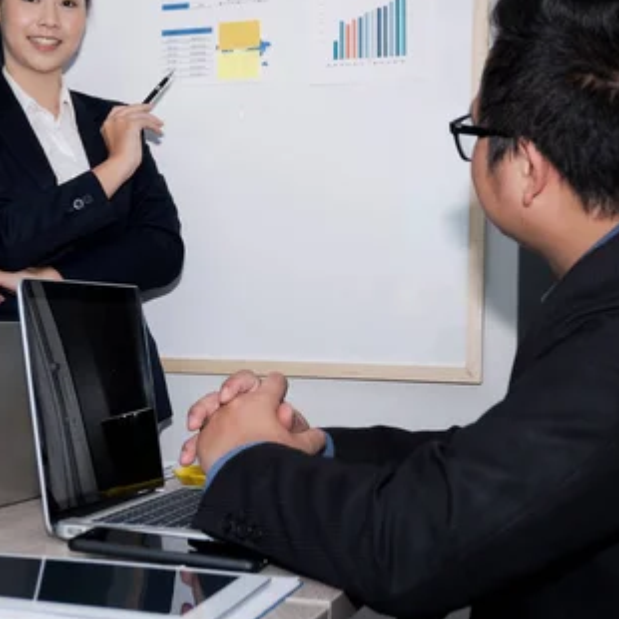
Compute the depth of the woman standing in camera coordinates. (in feet) Number only.
9.2

The woman standing @ 46,156 to the black phone case @ 168,556, how far in feet? Number only.
4.1

how far is it the silver laptop @ 96,412 to the laptop keyboard @ 160,510
(in feet) Number only.
0.4

how far away is the silver laptop @ 96,412 from the camera in this shot
(in feet) Number only.
6.2

What's the depth to the black phone case @ 168,556 in feet? Number only.
5.3

Which sits in front relative to the camera, the spot at pixel 426,532 or the laptop keyboard @ 160,510?
spot at pixel 426,532

Tell me the distance from the viewpoint to the spot at pixel 324,74. (in feet) Number only.
10.1

